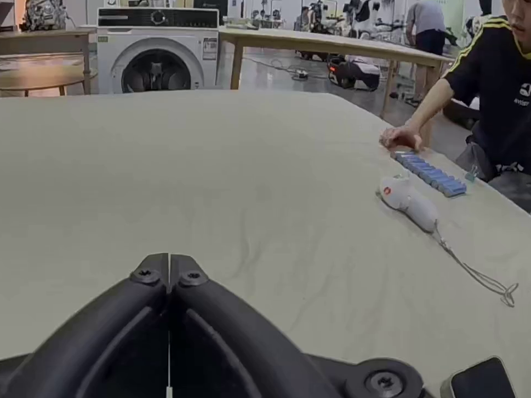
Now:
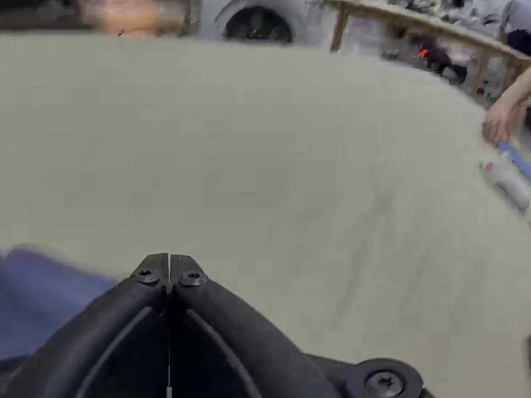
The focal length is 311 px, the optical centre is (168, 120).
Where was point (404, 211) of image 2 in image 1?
[276, 269]
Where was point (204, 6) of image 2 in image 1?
[100, 56]
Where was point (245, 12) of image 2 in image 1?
[142, 59]
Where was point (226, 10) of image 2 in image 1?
[121, 58]
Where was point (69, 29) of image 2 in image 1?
out of view
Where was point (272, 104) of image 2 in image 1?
[142, 163]
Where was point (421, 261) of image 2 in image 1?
[292, 328]
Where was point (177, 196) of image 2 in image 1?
[23, 283]
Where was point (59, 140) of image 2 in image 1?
out of view
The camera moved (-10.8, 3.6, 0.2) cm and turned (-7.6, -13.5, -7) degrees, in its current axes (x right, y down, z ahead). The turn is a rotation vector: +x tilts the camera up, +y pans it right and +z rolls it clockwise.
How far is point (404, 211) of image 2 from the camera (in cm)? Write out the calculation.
Same point in image 1: (276, 269)
Lens distortion: too large to triangulate
Depth ≈ 29.3 cm
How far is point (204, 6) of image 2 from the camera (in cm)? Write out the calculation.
Same point in image 1: (100, 56)
Lens distortion: too large to triangulate
Depth ≈ 146.3 cm
